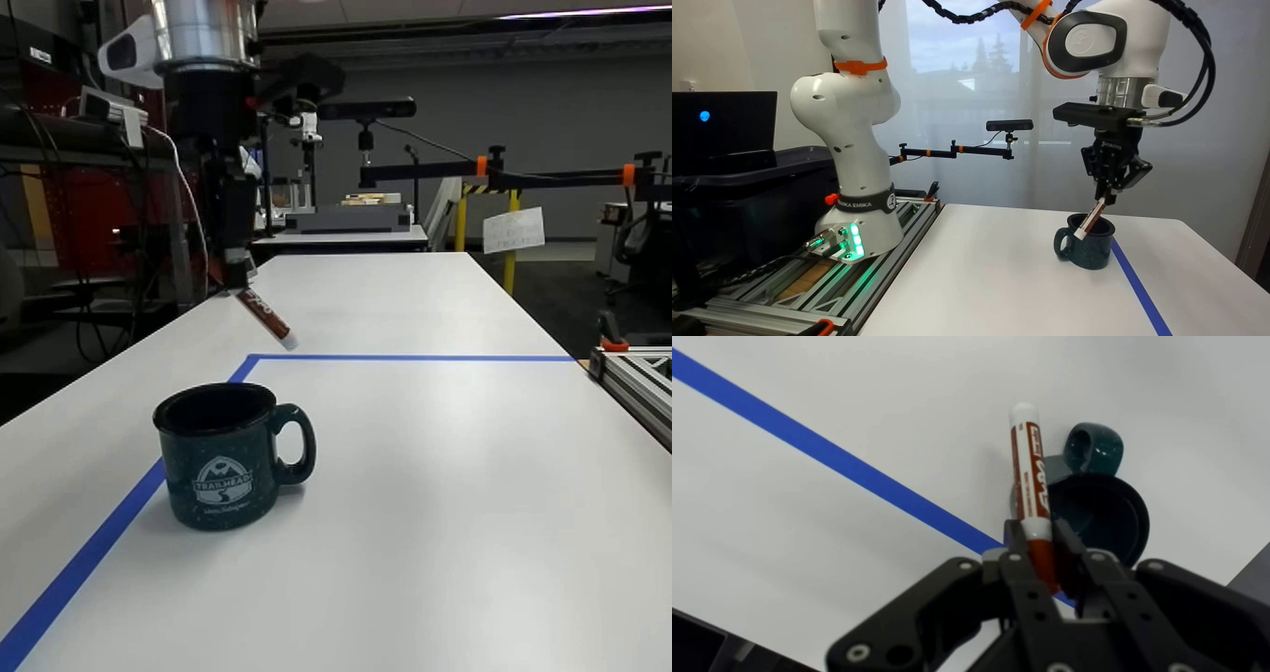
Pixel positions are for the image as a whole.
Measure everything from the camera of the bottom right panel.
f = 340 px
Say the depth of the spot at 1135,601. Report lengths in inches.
3.7 in
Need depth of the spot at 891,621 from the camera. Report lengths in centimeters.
9.3 cm
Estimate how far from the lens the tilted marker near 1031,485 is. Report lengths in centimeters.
17.7 cm
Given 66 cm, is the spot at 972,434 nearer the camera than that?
yes
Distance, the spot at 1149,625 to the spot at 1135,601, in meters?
0.011 m
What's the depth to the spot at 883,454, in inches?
13.0 in
